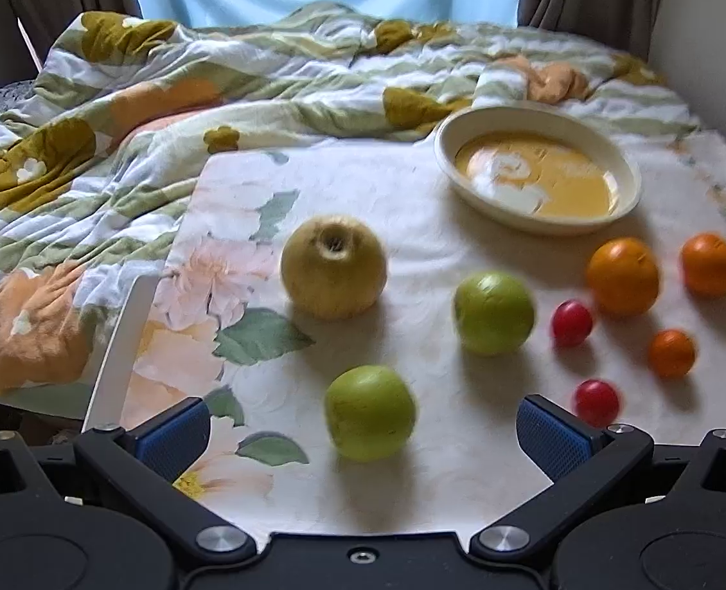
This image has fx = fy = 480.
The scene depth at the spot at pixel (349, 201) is 40.6 centimetres.
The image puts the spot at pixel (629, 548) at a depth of 5.3 centimetres.
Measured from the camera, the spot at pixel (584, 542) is 5.7 centimetres away.
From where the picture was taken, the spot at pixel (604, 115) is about 87.3 centimetres away.
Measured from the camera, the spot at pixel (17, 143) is 77.2 centimetres away.
